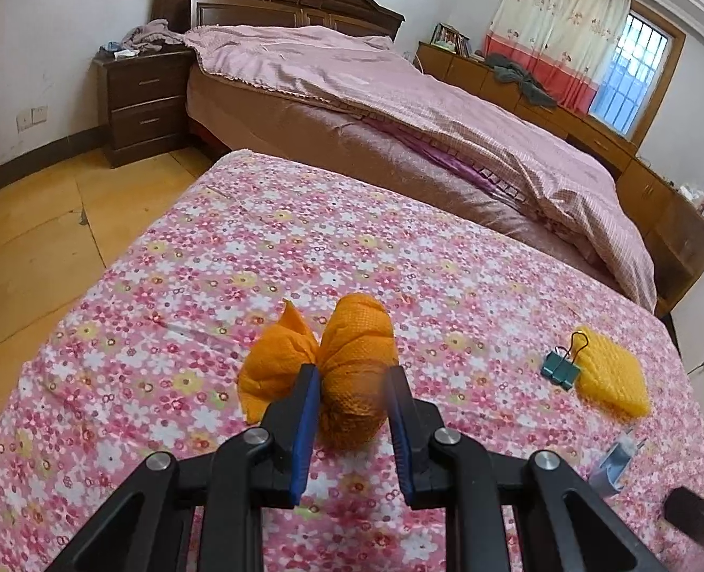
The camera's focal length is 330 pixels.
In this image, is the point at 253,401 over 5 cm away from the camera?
Yes
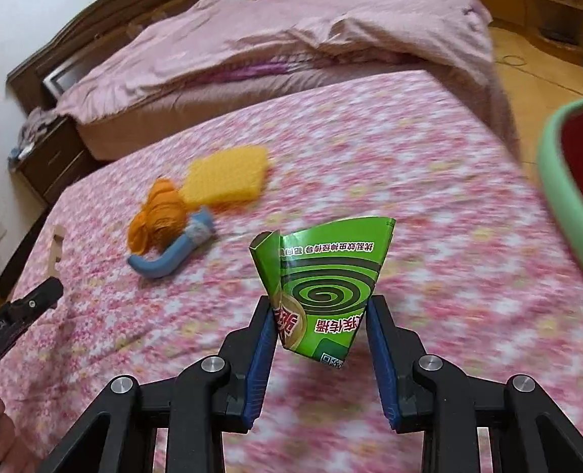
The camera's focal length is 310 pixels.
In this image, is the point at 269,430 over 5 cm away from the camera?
Yes
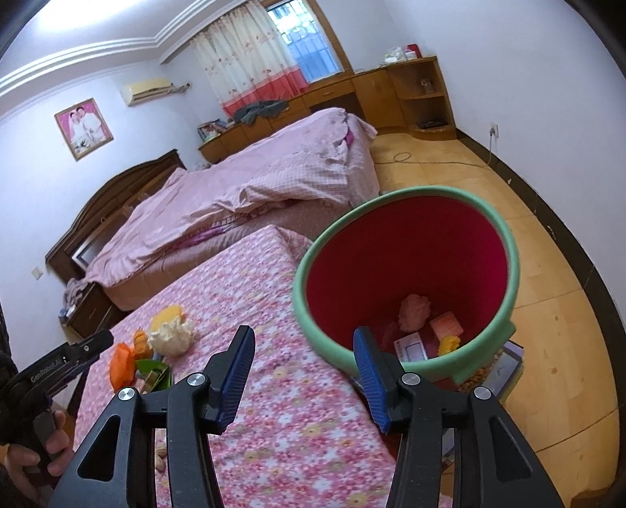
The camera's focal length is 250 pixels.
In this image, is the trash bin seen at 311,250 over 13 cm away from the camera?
Yes
